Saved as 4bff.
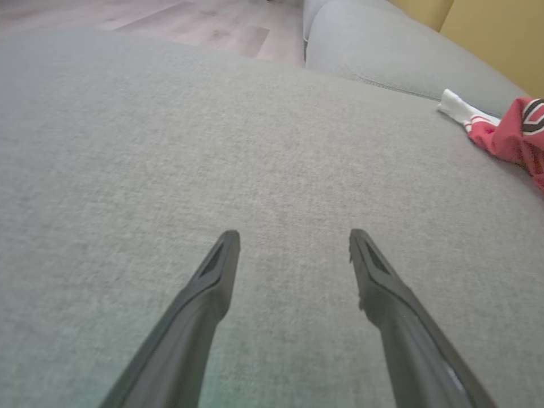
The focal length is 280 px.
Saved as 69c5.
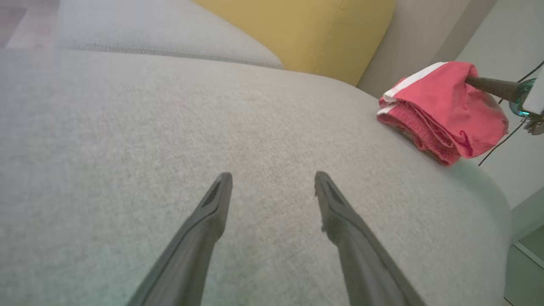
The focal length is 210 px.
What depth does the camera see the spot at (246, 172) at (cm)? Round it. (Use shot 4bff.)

18 centimetres

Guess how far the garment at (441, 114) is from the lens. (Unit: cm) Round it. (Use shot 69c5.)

28 centimetres

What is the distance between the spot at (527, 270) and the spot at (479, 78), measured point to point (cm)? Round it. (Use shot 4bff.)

65 centimetres

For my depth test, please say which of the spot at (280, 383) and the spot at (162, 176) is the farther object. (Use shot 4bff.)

the spot at (162, 176)

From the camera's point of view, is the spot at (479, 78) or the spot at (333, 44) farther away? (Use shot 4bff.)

the spot at (333, 44)

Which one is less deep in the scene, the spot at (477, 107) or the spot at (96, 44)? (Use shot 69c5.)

the spot at (477, 107)

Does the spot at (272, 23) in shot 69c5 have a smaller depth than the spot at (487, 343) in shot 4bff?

no

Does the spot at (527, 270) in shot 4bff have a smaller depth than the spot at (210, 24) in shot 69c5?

yes

